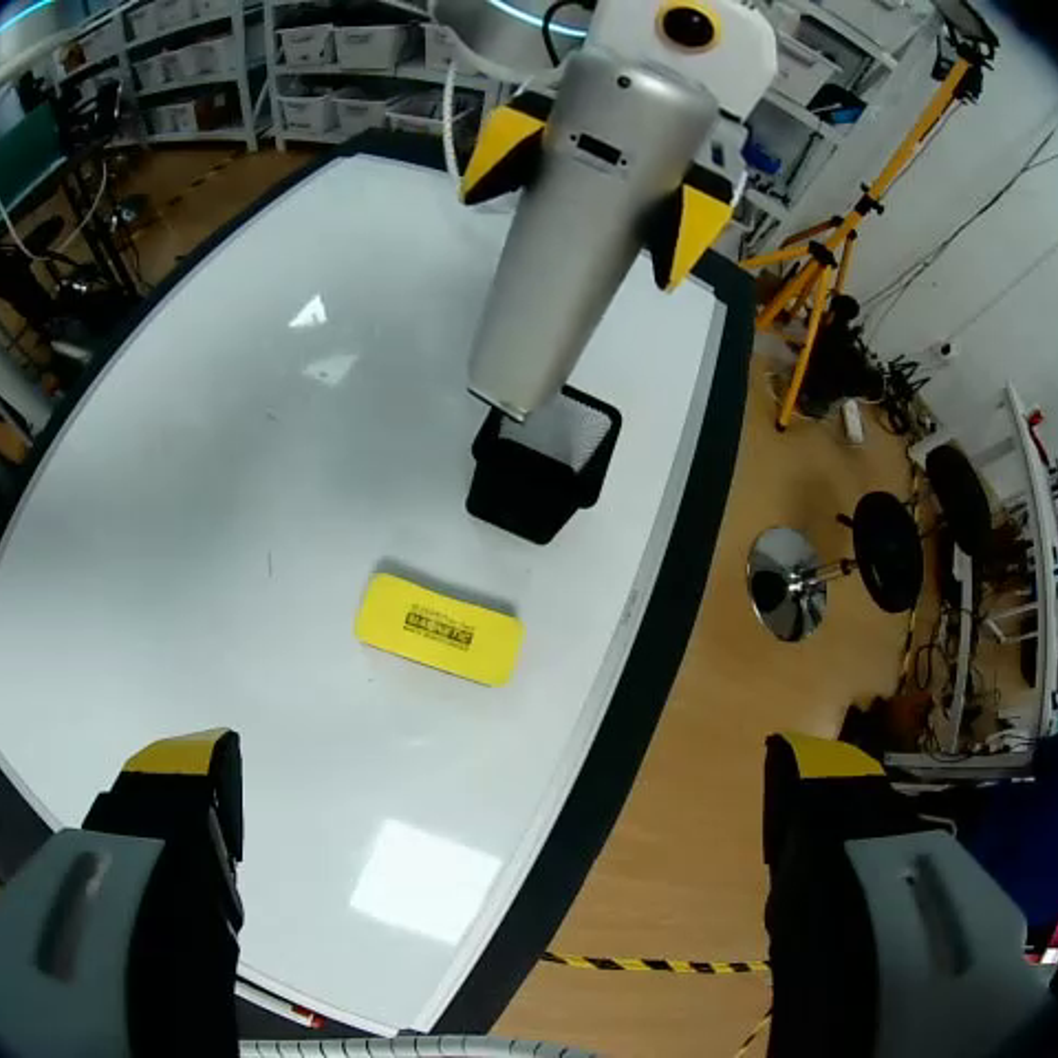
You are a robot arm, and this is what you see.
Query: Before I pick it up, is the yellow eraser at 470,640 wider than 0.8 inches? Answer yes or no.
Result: Yes.
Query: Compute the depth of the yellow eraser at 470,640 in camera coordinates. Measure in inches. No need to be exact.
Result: 12
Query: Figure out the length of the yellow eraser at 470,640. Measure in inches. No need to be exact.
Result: 4
